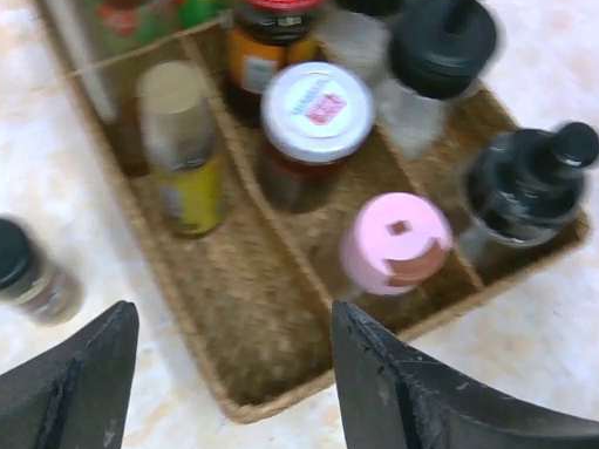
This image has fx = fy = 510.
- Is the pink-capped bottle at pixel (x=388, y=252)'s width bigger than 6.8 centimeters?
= no
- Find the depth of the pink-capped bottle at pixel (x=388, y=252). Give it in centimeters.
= 25.2
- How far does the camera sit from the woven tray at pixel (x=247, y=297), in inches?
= 14.0
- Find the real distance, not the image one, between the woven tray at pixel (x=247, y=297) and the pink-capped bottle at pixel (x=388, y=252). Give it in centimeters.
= 12.7
